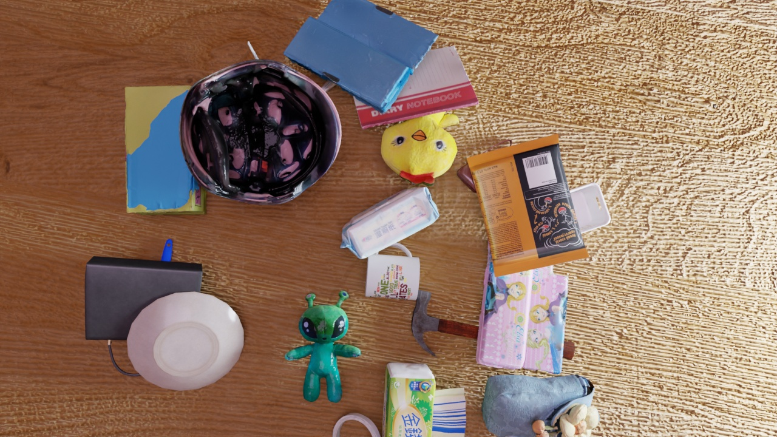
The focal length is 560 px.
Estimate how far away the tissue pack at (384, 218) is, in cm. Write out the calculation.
Opposite edges: (340, 247), (432, 199)
True size ≈ 18.0 cm
Apparent size = √((432 - 340)² + (247 - 199)²) = 104 px
Distance = focal length × true size / apparent size = 560 × 18.0 / 104 = 96.9 cm
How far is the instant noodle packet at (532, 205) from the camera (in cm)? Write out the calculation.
Opposite edges: (506, 146), (537, 268)
True size ≈ 21.9 cm
Apparent size = √((537 - 506)² + (268 - 146)²) = 126 px
Distance = focal length × true size / apparent size = 560 × 21.9 / 126 = 97.3 cm
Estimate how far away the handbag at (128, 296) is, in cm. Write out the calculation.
Opposite edges: (84, 290), (200, 289)
True size ≈ 19.8 cm
Apparent size = √((200 - 84)² + (290 - 289)²) = 116 px
Distance = focal length × true size / apparent size = 560 × 19.8 / 116 = 95.6 cm
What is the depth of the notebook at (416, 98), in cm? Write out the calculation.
Opposite edges: (353, 100), (467, 75)
True size ≈ 20.8 cm
Apparent size = √((467 - 353)² + (100 - 75)²) = 117 px
Distance = focal length × true size / apparent size = 560 × 20.8 / 117 = 99.6 cm
